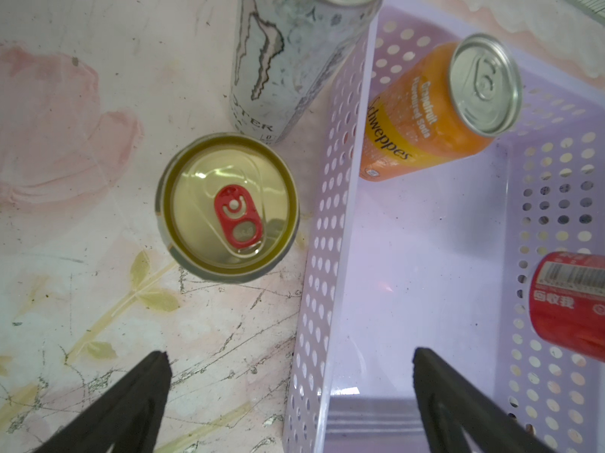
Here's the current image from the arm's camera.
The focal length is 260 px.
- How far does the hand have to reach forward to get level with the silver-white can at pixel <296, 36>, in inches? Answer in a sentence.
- The gripper's remaining advance to be level with the silver-white can at pixel <296, 36> is 2.2 in.
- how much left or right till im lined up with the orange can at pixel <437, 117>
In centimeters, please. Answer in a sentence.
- I need to move sideways to line up with the orange can at pixel <437, 117>, and the move is 8.3 cm right.
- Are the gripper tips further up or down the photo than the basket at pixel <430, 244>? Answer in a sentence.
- In the photo, the gripper tips appear further down.
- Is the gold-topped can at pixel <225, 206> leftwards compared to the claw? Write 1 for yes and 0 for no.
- 1
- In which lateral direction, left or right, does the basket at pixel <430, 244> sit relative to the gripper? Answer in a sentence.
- In the photo, the basket at pixel <430, 244> is found to the right of the gripper.
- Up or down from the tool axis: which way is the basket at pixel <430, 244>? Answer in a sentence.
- In the gripper's own frame, the vertical direction toward the basket at pixel <430, 244> is down.
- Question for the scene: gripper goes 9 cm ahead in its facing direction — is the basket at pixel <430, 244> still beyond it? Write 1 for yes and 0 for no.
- 1
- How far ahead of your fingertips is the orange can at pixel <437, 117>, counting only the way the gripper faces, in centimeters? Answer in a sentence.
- Projected onto the approach axis, the distance from the fingertips to the orange can at pixel <437, 117> comes to 9.0 cm.
